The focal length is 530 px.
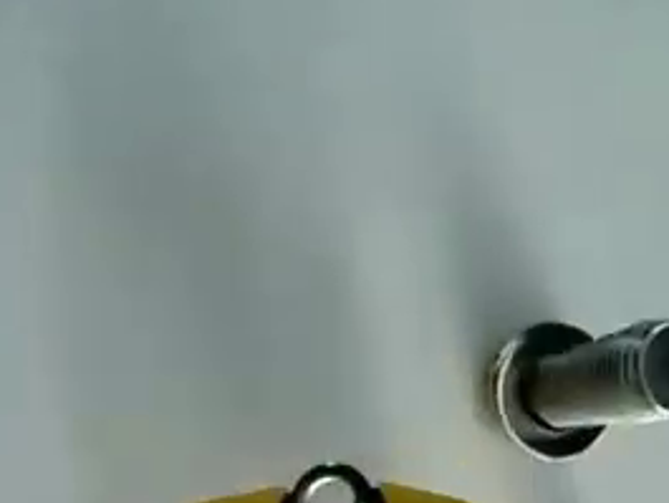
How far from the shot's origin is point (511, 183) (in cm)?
16.5

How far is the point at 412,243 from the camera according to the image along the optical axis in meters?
0.157

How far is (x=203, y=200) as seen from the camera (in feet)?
0.521

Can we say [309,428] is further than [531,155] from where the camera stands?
No

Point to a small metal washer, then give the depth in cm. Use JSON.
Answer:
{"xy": [331, 496], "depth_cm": 12.4}

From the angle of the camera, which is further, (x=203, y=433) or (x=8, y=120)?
(x=8, y=120)

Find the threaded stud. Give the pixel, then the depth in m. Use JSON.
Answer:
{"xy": [597, 377], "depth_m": 0.096}

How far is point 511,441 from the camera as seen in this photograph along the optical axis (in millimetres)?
141

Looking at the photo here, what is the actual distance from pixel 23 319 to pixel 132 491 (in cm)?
6.3

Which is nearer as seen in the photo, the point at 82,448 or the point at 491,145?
the point at 82,448

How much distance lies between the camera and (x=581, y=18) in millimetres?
190

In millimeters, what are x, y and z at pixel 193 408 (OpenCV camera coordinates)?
(-39, 44, 141)

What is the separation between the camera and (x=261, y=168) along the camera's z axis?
0.163 metres

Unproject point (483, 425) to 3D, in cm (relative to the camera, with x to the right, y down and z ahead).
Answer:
(4.3, 4.9, 14.2)

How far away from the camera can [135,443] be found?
5.38 inches

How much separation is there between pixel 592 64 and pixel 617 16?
0.038 meters

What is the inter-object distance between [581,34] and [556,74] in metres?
0.029

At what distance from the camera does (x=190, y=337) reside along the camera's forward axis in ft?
0.480

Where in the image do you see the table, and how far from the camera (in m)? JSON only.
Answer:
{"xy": [299, 99], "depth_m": 0.171}

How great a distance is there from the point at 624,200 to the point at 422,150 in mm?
74
